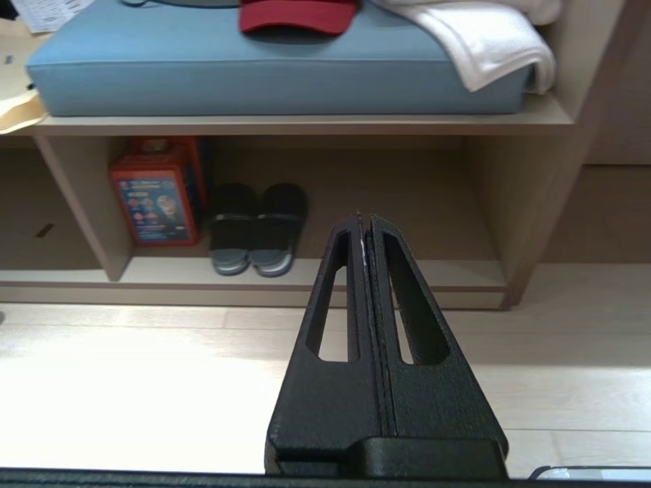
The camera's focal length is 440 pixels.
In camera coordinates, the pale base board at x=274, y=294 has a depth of 906 mm.
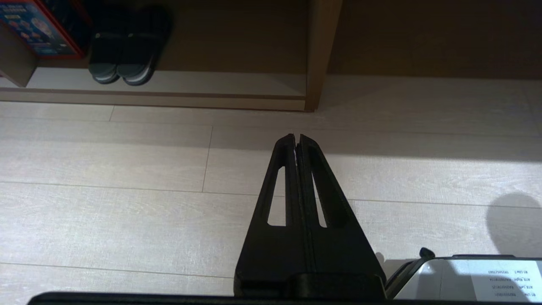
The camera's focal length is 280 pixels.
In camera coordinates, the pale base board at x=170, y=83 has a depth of 758 mm.
